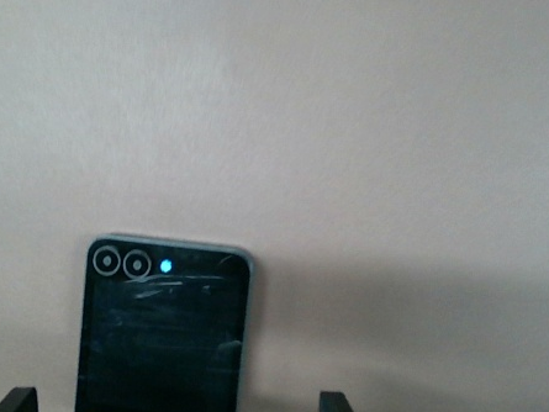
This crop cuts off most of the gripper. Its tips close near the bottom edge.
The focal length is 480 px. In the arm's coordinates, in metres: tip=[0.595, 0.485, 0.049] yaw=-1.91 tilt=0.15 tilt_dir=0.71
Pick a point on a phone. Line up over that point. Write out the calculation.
Phone: pixel (164, 337)
Going straight down, the gripper lands at: (202, 360)
Offset right in the picture: about -0.017 m
Offset up in the picture: about 0.010 m
Picture right, in the arm's axes = (cos(yaw), sin(yaw)) = (cos(-1.91), sin(-1.91)) = (-0.333, -0.943)
Picture up, in the arm's axes = (-sin(yaw), cos(yaw)) = (0.943, -0.333)
Move = offset right * picture right + offset up * picture up = -0.017 * (-0.333, -0.943) + 0.010 * (0.943, -0.333) = (0.015, 0.013) m
New position = tip + move = (0.595, 0.485) + (0.015, 0.013) = (0.610, 0.498) m
Length of the move = sqrt(0.015^2 + 0.013^2) = 0.01985 m
Lined up before the move (within 0.02 m)? 0.01985 < 0.02, so yes
